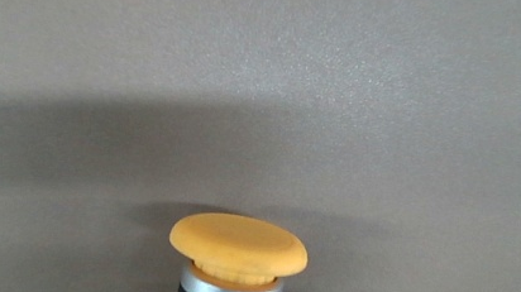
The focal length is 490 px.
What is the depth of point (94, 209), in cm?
16.9
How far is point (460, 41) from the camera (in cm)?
17.0
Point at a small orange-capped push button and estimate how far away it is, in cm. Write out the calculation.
Location: (247, 250)
Edges: (170, 234), (307, 264)
Size in the image = sqrt((307 - 170)^2 + (264 - 234)^2) = 140 px
Real size ≈ 3.9 cm
Depth = focal length * real size / size in the image = 490 * 3.9 / 140 = 13.7 cm
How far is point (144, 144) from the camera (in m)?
0.17
